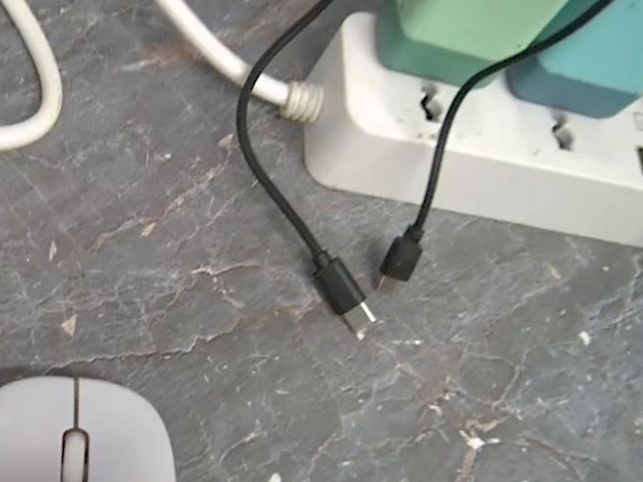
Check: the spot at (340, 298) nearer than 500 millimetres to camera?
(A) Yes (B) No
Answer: A
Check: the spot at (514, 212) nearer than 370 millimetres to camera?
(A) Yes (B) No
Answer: A
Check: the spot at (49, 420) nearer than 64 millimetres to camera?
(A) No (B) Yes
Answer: A
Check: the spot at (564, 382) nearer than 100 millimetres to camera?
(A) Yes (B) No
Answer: B
